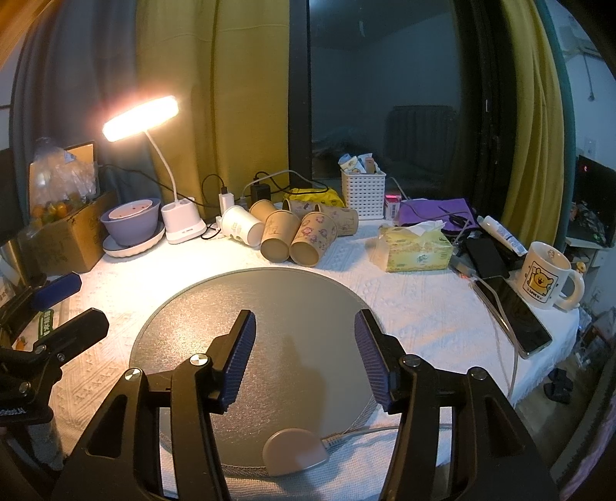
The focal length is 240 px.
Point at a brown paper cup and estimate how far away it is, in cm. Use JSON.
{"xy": [283, 223], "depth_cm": 42.0}
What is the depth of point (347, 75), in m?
0.549
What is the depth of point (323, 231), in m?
0.401
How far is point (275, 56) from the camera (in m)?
0.393
